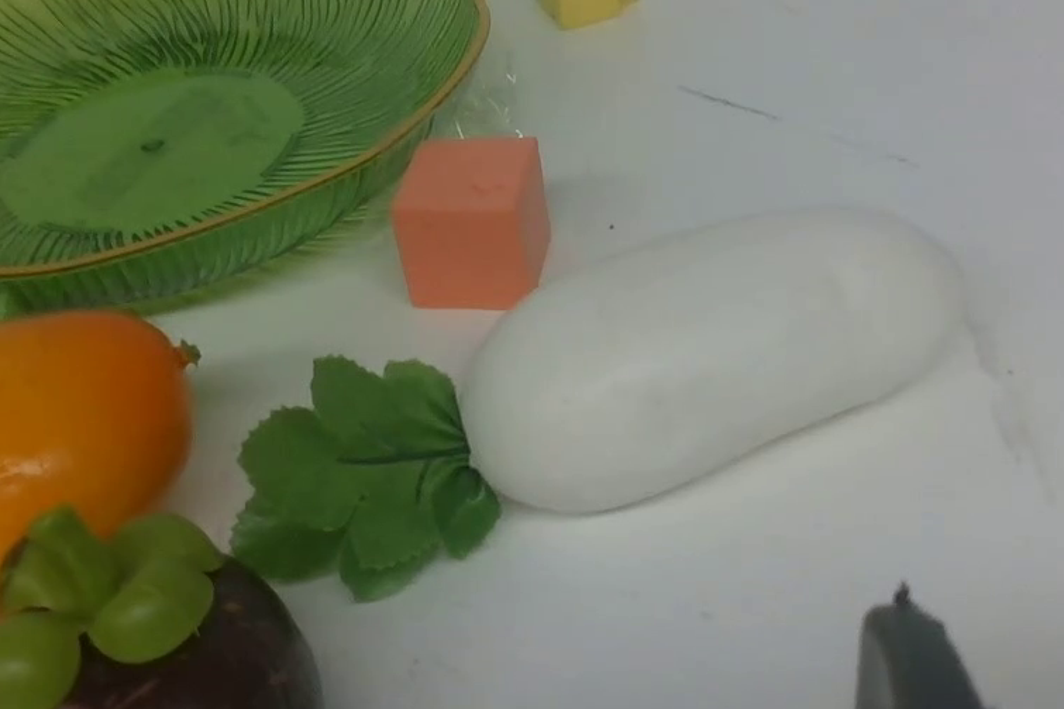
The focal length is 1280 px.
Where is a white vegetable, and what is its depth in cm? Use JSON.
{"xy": [770, 319], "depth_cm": 29.3}
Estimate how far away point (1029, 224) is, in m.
0.372
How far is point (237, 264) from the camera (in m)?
0.370
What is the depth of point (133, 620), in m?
0.218
